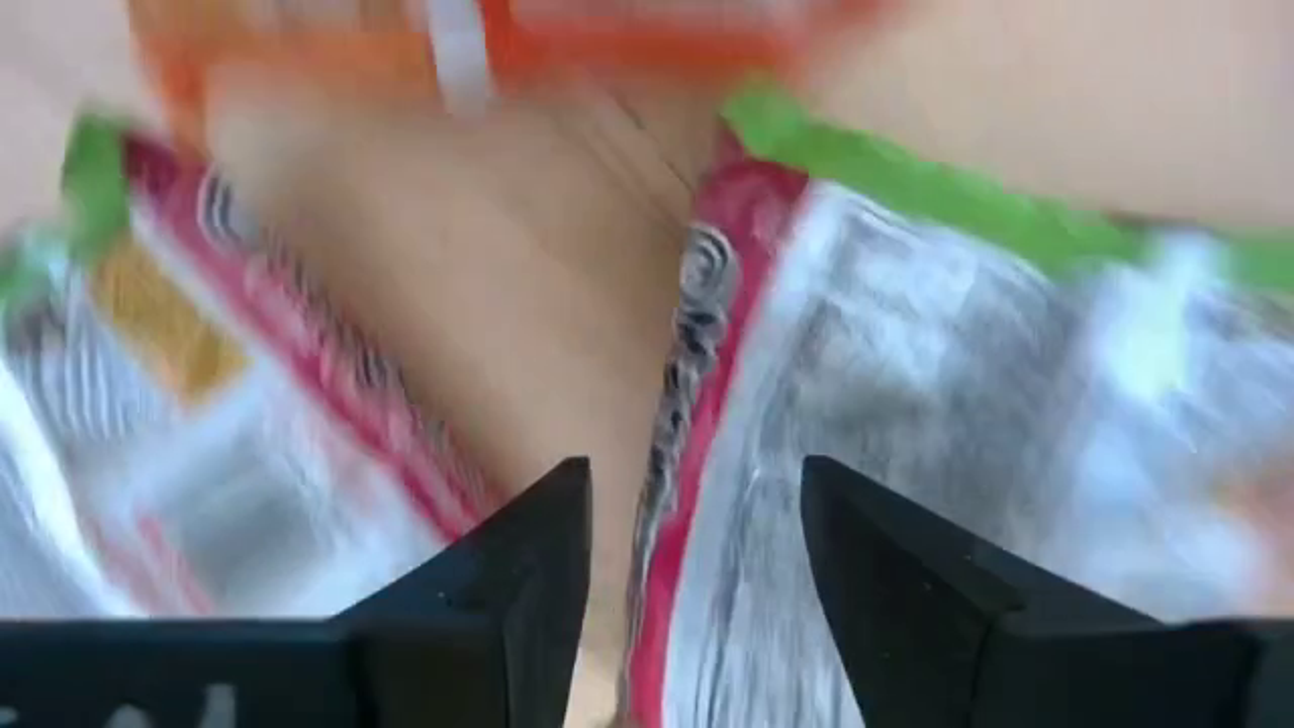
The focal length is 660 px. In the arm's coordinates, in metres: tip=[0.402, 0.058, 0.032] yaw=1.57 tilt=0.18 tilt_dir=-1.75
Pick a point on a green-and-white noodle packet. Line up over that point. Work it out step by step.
Green-and-white noodle packet: at (971, 385)
Going straight down, the gripper lands at: (708, 472)
Error right in the image ≈ 0.042 m
Error up in the image ≈ 0.014 m
Image right, in the arm's axes = (cos(yaw), sin(yaw)) = (cos(1.57), sin(1.57)) = (0.001, 1.000)
Image up, in the arm's axes = (-sin(yaw), cos(yaw)) = (-1.000, 0.001)
Move = error right · image right + error up · image up = 0.042 · (0.001, 1.000) + 0.014 · (-1.000, 0.001) = (-0.014, 0.042) m
Goal = tip + move = (0.402, 0.058) + (-0.014, 0.042) = (0.388, 0.100) m
Length of the move = √((-0.014)² + 0.042²) = 0.044 m
Lined up before the move (within 0.02 m)? 0.044 ≥ 0.02, so no
